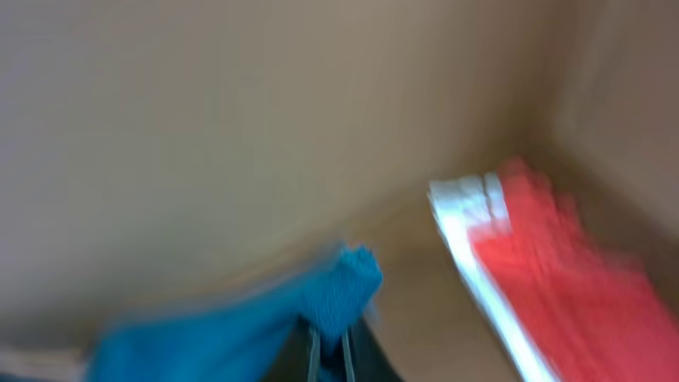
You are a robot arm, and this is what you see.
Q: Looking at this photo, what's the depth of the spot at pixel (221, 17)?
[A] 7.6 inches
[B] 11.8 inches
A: B
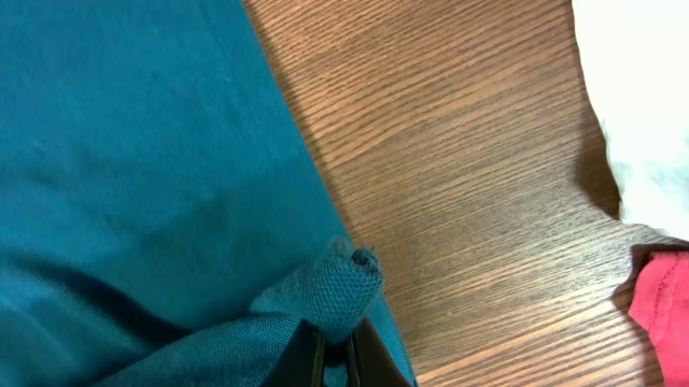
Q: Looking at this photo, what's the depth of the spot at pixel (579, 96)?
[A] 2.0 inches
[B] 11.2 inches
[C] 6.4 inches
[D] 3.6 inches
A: C
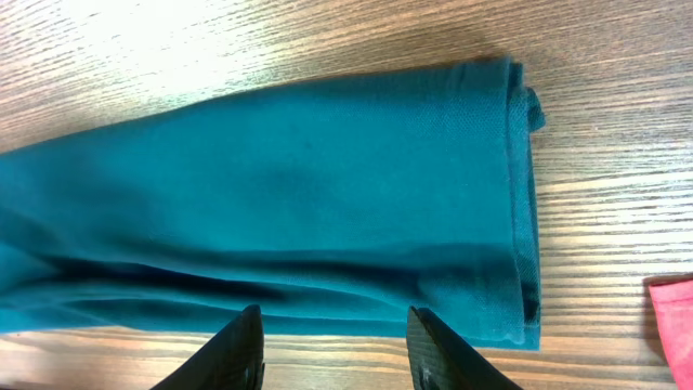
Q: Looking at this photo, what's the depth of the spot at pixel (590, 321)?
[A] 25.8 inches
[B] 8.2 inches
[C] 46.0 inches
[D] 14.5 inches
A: B
